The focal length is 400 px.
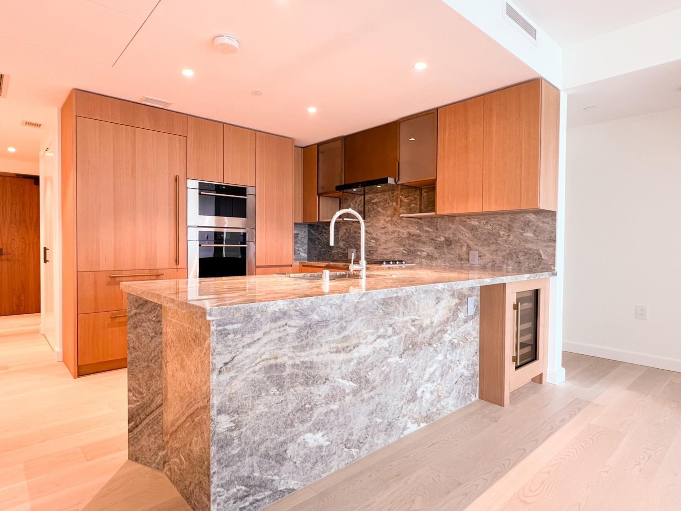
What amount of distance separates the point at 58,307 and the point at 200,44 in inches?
106

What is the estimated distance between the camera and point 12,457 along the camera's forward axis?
75.2 inches

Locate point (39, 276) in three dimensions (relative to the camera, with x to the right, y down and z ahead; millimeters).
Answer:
(-4596, 317, 6006)

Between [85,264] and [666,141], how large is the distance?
4839 millimetres

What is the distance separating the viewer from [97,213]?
10.1ft

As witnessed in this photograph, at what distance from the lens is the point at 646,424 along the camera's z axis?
7.85 feet

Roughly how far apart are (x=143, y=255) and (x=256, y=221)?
117 centimetres

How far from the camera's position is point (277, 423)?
1.55 m

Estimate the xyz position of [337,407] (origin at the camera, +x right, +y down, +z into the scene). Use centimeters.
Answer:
(-1, 67, 178)

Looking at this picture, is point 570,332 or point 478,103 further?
point 570,332

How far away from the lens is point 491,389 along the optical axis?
2.67m

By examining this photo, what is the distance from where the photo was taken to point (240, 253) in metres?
4.03

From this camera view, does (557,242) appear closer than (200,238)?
Yes

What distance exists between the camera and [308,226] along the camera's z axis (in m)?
5.30

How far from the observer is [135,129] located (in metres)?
3.28

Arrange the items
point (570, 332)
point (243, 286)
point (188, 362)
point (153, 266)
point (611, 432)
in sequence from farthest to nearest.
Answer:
point (570, 332), point (153, 266), point (611, 432), point (243, 286), point (188, 362)

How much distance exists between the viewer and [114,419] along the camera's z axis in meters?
2.35

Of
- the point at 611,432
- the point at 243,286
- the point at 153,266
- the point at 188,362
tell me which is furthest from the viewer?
the point at 153,266

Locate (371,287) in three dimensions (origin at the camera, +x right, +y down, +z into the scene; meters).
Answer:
(0.12, 0.13, 1.66)

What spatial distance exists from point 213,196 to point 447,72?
2280 millimetres

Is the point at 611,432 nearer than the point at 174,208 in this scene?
Yes

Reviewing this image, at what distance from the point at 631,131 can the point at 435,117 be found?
177 centimetres

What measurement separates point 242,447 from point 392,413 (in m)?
0.89
